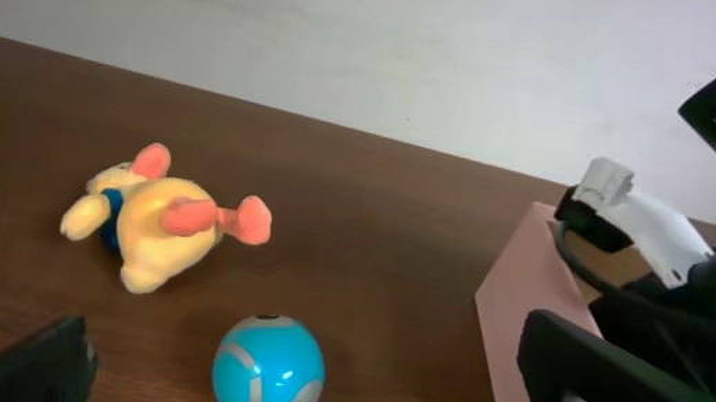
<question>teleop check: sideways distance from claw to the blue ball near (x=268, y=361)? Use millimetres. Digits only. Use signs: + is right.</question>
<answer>-20</answer>
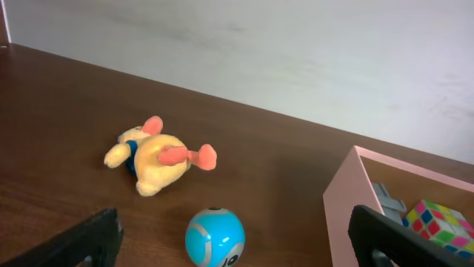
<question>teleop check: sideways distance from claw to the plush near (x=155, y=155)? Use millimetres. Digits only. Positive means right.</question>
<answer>-95</answer>
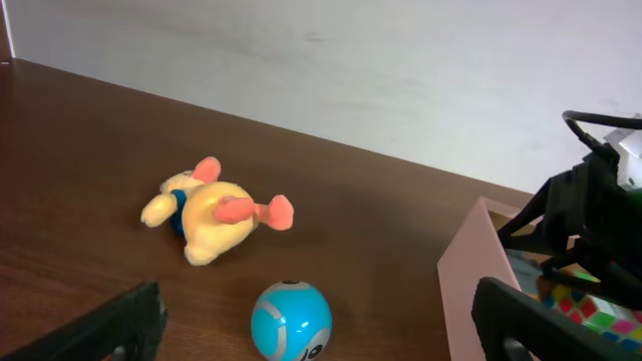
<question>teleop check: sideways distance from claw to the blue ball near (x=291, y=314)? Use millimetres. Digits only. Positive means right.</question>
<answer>-20</answer>
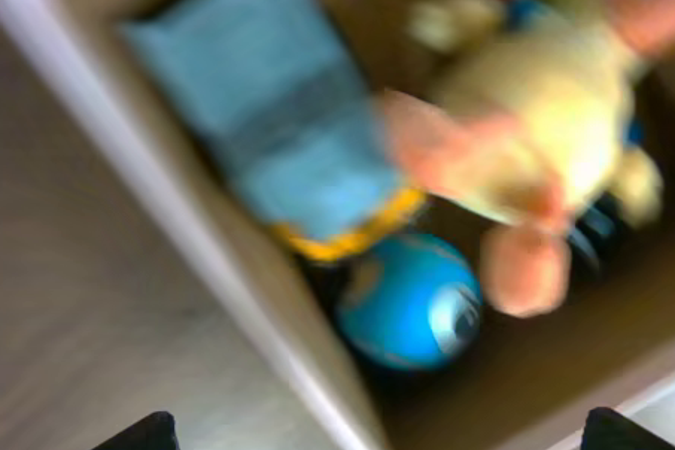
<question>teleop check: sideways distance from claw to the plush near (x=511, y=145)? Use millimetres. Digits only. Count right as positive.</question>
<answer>+38</answer>
